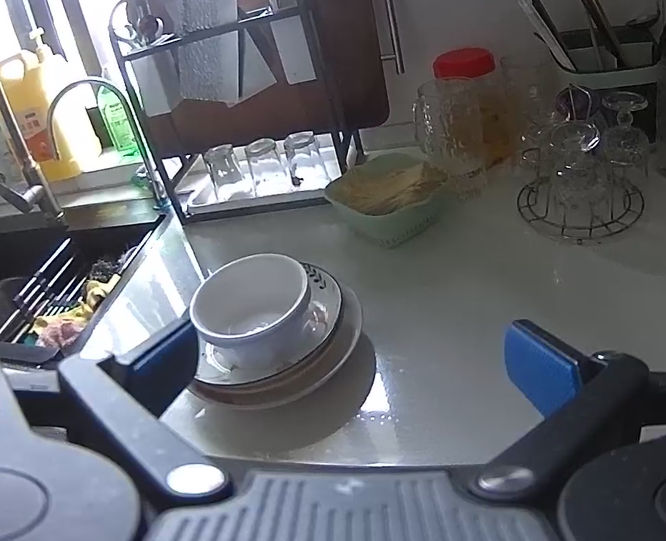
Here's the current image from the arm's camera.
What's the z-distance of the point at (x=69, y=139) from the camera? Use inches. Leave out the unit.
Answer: 39.9
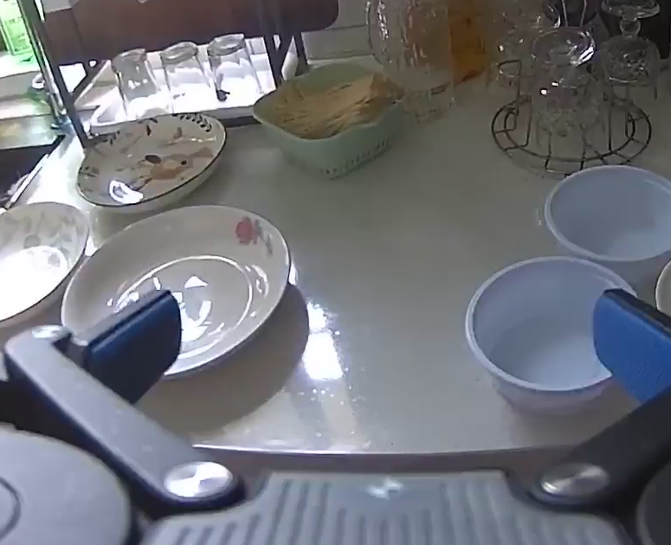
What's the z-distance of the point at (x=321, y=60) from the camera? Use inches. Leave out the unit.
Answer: 33.5
